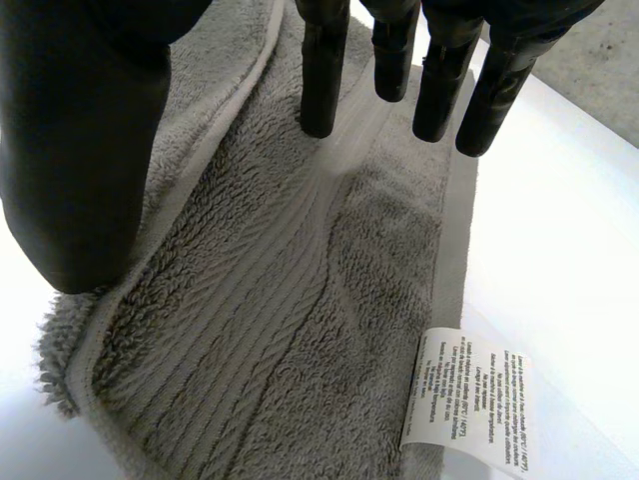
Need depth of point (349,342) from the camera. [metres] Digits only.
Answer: 0.139
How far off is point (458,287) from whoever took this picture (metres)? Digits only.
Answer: 0.186
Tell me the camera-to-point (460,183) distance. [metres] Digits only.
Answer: 0.248
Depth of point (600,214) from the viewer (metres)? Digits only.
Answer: 0.325
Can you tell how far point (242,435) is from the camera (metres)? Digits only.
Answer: 0.105
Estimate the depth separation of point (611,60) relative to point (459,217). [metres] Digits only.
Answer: 0.318
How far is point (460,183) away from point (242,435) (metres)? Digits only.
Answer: 0.200
